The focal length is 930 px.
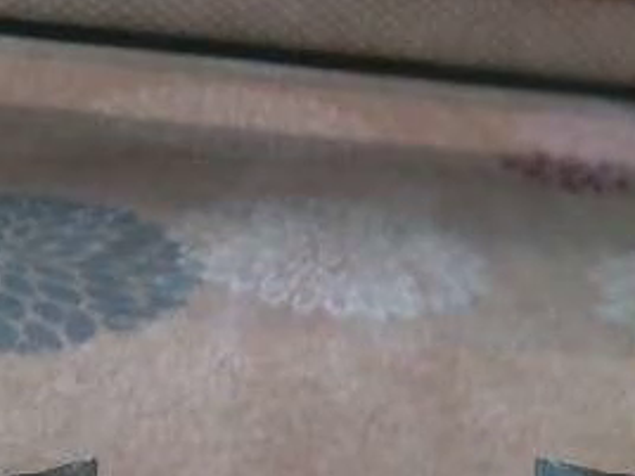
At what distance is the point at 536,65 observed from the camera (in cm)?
193.3

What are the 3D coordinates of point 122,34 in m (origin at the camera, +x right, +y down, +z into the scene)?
(-0.402, -0.418, 1.900)

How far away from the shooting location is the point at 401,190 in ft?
3.972

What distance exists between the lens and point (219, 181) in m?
1.153

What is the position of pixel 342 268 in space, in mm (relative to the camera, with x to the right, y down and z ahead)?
(24, 31, 941)

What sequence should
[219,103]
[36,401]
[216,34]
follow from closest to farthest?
[36,401], [219,103], [216,34]

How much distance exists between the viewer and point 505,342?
82.6 centimetres

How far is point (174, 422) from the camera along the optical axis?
64.0cm

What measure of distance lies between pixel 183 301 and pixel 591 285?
0.435 m

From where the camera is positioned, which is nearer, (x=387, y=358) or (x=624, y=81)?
(x=387, y=358)

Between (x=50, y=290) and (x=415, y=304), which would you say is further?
(x=415, y=304)

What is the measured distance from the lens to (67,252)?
894 millimetres

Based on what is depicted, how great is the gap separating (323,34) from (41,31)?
57.7 centimetres

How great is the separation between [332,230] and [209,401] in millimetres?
404

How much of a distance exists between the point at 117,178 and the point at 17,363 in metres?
0.458

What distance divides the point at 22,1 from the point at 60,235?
3.475 feet

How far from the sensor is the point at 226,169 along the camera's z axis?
1210 millimetres

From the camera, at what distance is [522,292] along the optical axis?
0.938 m

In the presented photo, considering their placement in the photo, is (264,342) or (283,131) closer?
(264,342)

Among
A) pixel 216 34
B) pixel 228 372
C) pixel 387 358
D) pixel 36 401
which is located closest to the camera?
pixel 36 401

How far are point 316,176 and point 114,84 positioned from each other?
1.789 ft

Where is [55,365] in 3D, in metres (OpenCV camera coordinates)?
(-0.198, 0.097, 0.692)

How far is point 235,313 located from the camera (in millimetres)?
816
